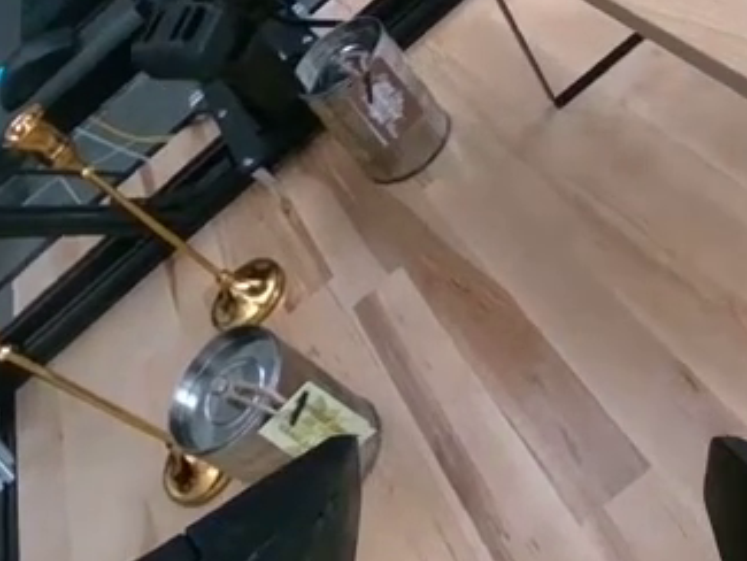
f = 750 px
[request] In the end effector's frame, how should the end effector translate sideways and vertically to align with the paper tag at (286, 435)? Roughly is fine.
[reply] left by 4 inches and down by 5 inches
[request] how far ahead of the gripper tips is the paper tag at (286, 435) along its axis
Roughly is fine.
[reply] 9 inches
